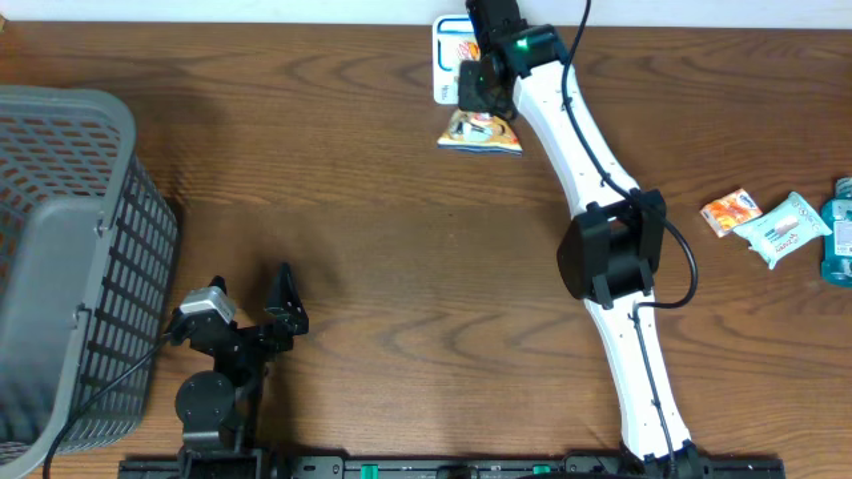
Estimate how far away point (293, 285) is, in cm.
73.8
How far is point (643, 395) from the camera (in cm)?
67.3
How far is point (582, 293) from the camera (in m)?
0.657
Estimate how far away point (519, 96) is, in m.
0.689
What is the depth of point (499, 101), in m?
0.821
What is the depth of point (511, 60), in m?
0.670
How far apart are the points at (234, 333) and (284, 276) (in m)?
0.086
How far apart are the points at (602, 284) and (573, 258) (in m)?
0.040
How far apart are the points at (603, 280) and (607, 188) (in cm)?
10.0
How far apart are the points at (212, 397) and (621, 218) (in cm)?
45.4
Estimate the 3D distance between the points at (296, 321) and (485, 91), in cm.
39.2
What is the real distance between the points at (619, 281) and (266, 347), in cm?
40.9
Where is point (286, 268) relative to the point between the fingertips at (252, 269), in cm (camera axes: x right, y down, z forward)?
4.8, -0.3, -2.0
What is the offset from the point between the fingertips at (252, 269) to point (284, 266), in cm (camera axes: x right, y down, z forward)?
4.6, -0.4, -2.5
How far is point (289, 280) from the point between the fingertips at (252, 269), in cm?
5.5
